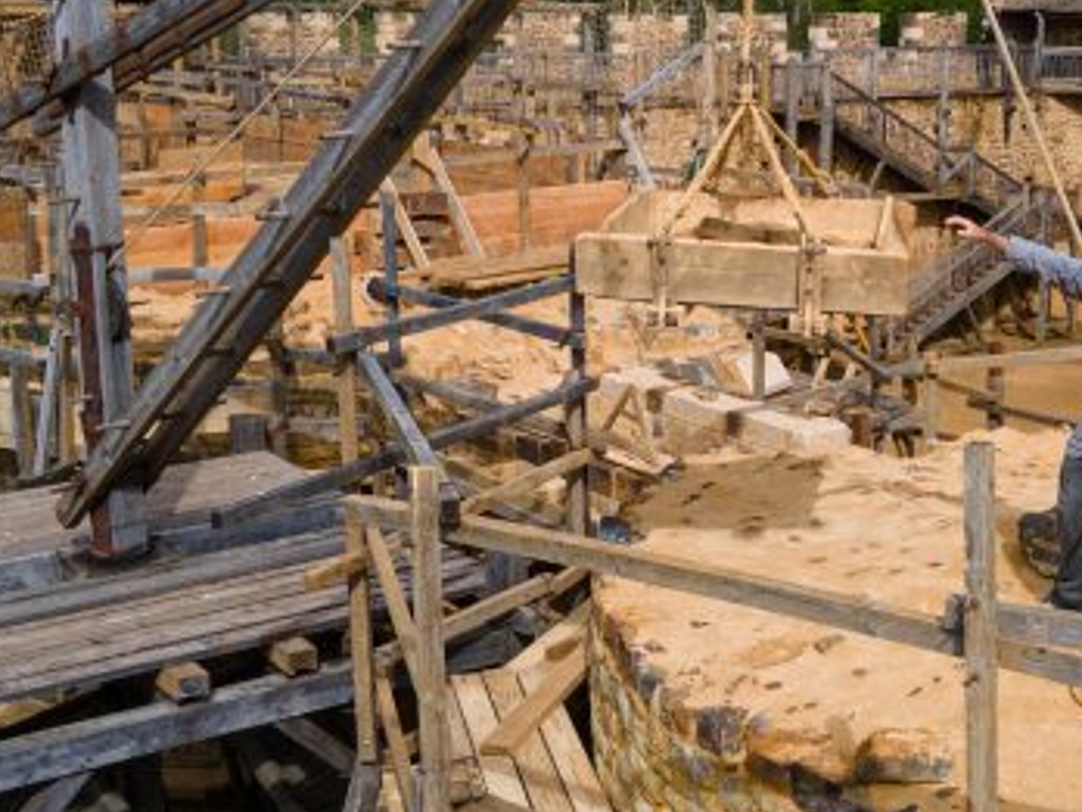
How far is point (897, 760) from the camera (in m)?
5.590
